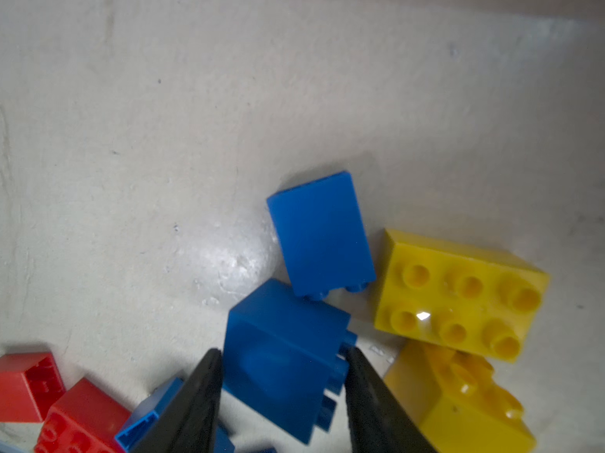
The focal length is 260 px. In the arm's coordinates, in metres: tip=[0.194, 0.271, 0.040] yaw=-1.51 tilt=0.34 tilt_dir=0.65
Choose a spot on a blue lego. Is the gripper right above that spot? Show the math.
Blue lego: pixel (279, 362)
Going straight down, the gripper lands at: (281, 366)
Gap right in the picture: about 0.000 m
Gap up in the picture: about 0.008 m
Picture right, in the arm's axes = (cos(yaw), sin(yaw)) = (cos(-1.51), sin(-1.51)) = (0.061, -0.998)
Picture up, in the arm's axes = (-sin(yaw), cos(yaw)) = (0.998, 0.061)
Move = gap right * picture right + gap up * picture up = 0.000 * (0.061, -0.998) + 0.008 * (0.998, 0.061) = (0.008, 0.000) m
Target = tip + move = (0.194, 0.271) + (0.008, 0.000) = (0.202, 0.271) m
Distance to move = sqrt(0.008^2 + 0.000^2) = 0.008 m
Lined up (within 0.02 m)? 0.008 < 0.02, so yes
